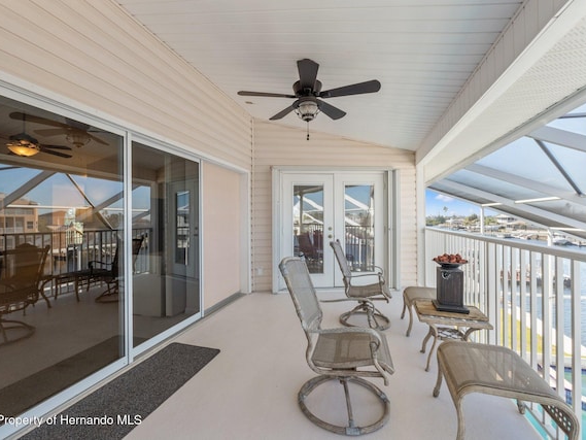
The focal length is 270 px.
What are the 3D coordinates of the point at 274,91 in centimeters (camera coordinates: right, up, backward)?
(-26, 174, -370)

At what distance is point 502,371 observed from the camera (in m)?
1.59

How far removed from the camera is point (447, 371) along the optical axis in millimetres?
1660

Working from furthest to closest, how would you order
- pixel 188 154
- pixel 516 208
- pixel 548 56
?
pixel 516 208 > pixel 188 154 > pixel 548 56

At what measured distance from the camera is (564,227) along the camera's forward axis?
21.5ft

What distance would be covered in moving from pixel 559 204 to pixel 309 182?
525 centimetres

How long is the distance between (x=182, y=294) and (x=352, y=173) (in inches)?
137

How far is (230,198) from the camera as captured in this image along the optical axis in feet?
15.0

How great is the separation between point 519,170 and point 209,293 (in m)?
5.78

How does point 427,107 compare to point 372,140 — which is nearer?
point 427,107

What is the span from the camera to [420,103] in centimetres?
341

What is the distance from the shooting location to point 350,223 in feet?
16.7

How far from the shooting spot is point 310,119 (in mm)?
2968

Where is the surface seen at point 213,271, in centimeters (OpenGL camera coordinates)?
(-117, -75, -398)

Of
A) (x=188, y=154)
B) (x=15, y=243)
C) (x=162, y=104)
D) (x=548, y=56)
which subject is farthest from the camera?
(x=188, y=154)

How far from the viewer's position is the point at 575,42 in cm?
191

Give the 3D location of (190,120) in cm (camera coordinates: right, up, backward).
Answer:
(-125, 121, -327)

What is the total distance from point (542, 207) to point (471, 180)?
1555 millimetres

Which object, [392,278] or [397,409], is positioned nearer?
[397,409]

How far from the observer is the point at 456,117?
10.3 ft

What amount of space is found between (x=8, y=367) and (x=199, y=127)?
283 centimetres

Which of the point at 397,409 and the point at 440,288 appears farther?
the point at 440,288

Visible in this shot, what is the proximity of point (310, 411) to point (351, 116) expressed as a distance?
362 cm
